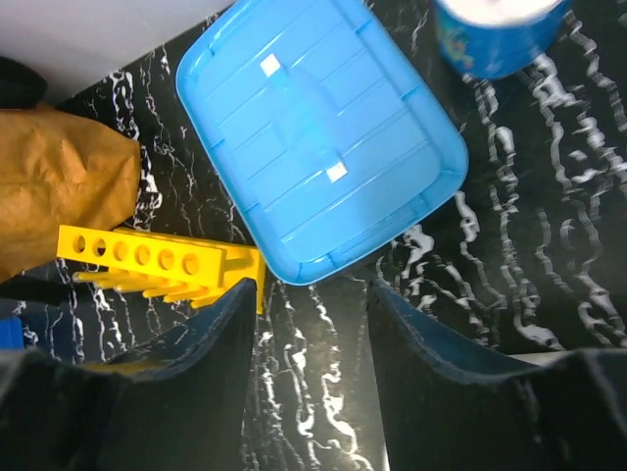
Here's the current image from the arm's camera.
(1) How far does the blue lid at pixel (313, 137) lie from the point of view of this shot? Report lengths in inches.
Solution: The blue lid at pixel (313, 137) sits about 16.9 in away.
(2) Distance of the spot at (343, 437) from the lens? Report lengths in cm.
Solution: It's roughly 41.9 cm from the lens.
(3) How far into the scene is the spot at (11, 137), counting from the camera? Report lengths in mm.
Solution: The spot at (11, 137) sits about 402 mm away.
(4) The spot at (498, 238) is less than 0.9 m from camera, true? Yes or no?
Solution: yes
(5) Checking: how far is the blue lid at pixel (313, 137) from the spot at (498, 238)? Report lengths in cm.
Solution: Around 22.0 cm, point to point.
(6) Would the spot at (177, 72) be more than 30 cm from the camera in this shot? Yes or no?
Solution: yes
